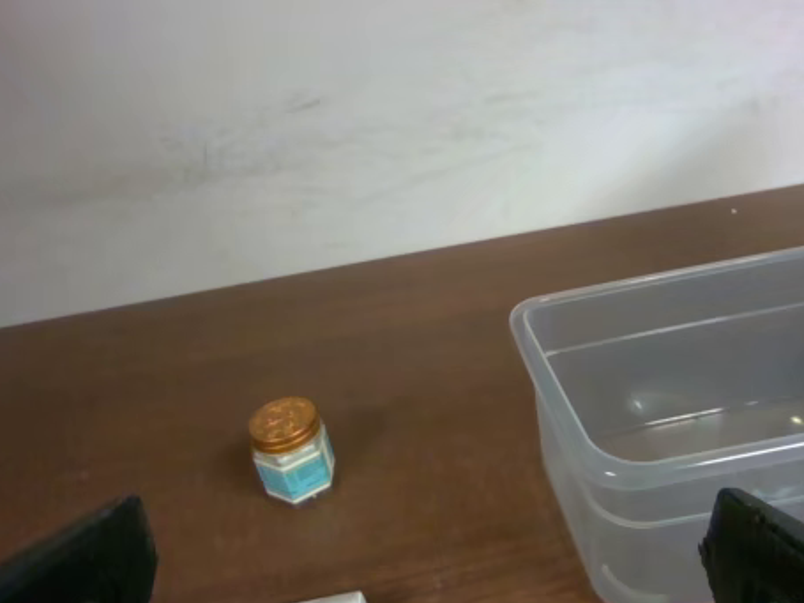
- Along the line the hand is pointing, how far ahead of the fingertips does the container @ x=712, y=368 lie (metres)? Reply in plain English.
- Counting only the direction the gripper points, the container @ x=712, y=368 is ahead of the jaw tips by 0.217 m.
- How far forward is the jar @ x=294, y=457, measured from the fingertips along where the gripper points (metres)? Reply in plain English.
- The jar @ x=294, y=457 lies ahead of the gripper tips, along the gripper axis, by 0.179 m.
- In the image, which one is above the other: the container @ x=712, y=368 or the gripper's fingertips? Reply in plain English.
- In the image, the container @ x=712, y=368 is above the gripper's fingertips.
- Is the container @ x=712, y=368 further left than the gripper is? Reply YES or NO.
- NO.
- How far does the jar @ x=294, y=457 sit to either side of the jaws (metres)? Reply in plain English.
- Lining my fingers up with the jar @ x=294, y=457 takes a sideways move of 0.077 m to the left.
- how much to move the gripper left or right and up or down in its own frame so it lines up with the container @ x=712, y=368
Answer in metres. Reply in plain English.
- The sideways and vertical offset from the gripper's axis to the container @ x=712, y=368 is 0.162 m to the right and 0.100 m down.
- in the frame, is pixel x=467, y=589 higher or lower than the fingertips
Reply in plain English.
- In the frame, pixel x=467, y=589 appears lower than the fingertips.
